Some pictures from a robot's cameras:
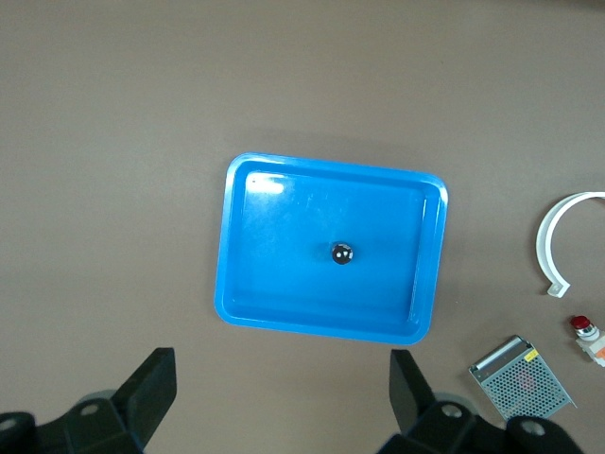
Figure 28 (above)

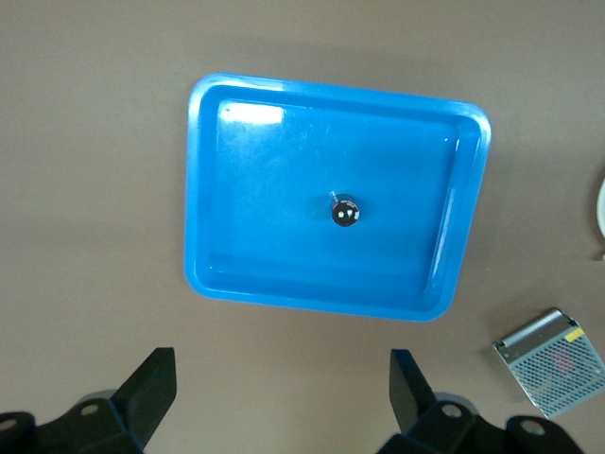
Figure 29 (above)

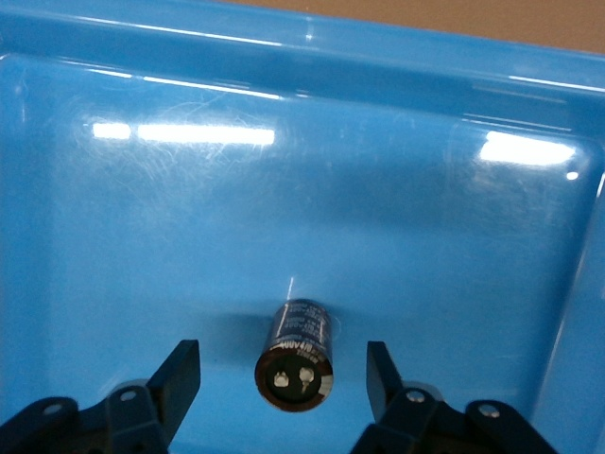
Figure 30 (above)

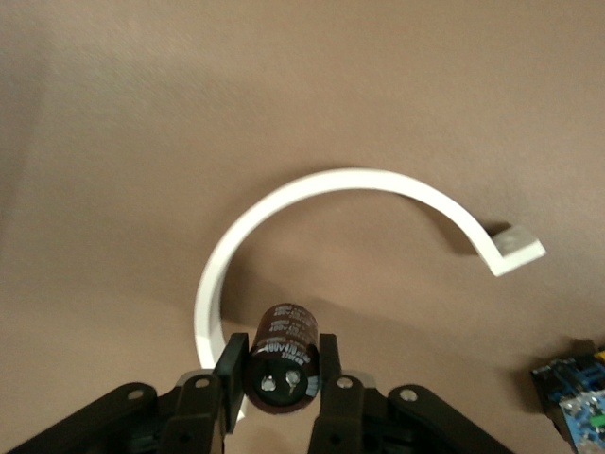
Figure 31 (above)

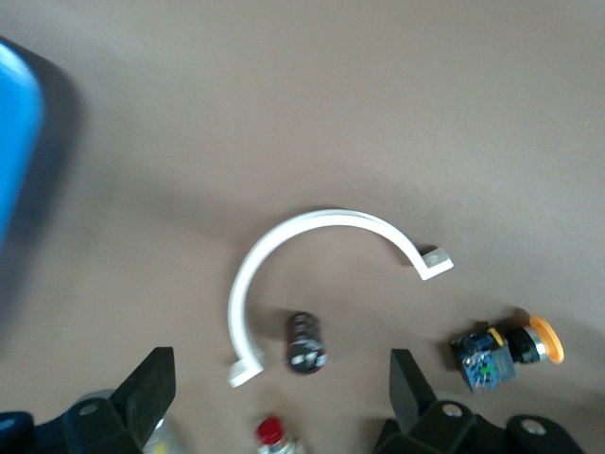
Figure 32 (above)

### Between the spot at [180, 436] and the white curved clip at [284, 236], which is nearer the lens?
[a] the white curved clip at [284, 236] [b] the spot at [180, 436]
[a]

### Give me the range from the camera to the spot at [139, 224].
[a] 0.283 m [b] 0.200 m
[a]

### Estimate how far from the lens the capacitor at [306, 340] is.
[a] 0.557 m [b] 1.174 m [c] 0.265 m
[c]

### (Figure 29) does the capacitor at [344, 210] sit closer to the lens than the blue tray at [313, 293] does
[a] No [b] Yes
[b]

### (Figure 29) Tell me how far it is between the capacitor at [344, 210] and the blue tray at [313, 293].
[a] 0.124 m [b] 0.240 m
[a]

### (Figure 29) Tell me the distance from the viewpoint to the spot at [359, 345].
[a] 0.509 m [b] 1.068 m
[a]

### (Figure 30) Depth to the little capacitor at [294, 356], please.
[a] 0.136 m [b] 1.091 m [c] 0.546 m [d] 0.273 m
[a]

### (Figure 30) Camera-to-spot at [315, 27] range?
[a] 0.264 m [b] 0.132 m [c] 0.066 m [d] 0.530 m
[b]

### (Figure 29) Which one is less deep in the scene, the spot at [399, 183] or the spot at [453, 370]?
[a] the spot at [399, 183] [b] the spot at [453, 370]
[a]

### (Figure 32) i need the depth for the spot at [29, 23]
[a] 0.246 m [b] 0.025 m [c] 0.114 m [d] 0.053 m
[a]

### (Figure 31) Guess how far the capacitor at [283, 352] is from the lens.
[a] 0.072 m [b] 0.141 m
[b]

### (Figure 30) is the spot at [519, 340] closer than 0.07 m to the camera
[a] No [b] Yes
[a]

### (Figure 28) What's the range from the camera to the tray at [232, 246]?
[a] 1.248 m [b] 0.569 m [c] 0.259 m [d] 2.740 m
[b]

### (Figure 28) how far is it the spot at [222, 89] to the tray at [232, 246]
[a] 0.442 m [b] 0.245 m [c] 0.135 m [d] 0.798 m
[b]

